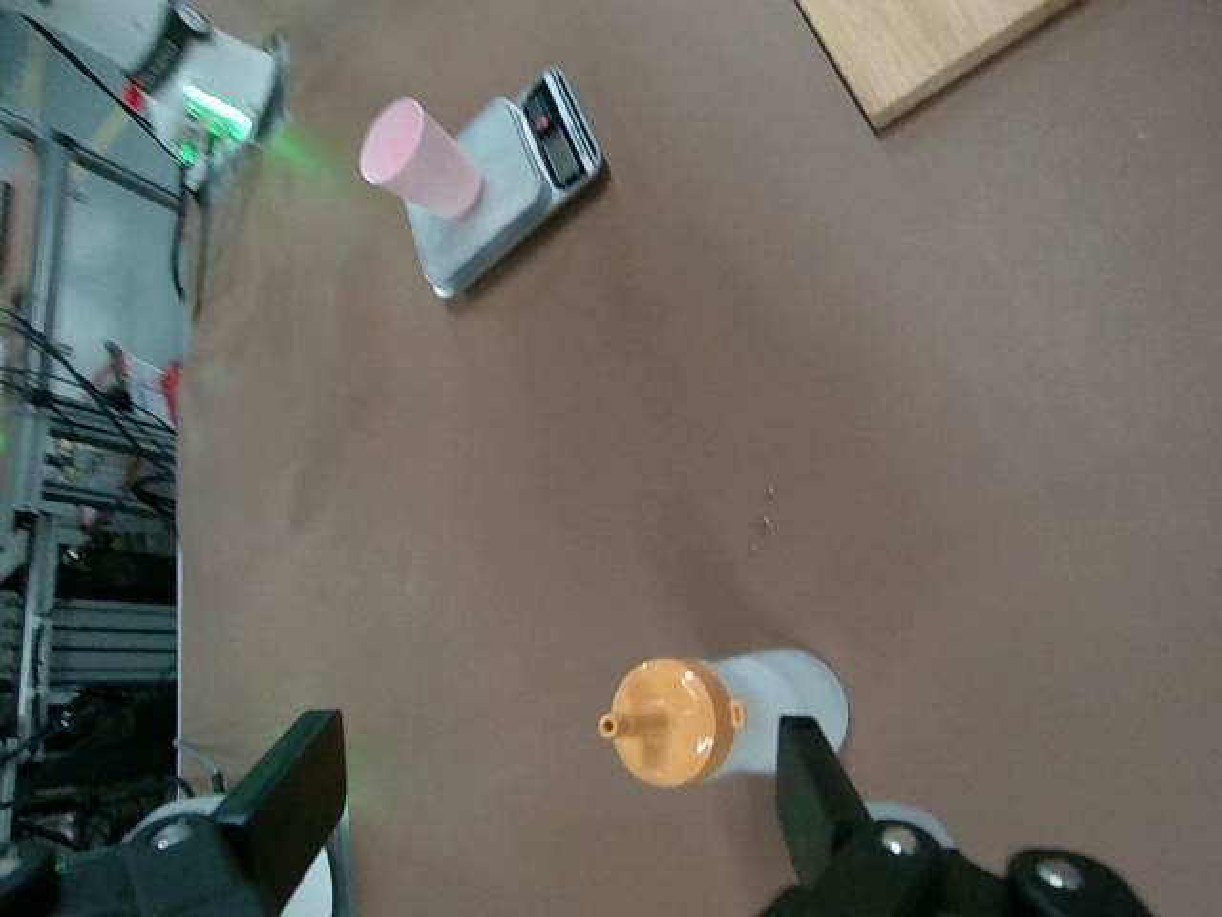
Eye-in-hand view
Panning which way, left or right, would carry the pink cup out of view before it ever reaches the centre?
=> right
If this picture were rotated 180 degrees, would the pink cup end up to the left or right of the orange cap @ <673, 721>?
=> right
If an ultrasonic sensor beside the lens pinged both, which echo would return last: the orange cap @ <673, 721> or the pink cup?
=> the pink cup
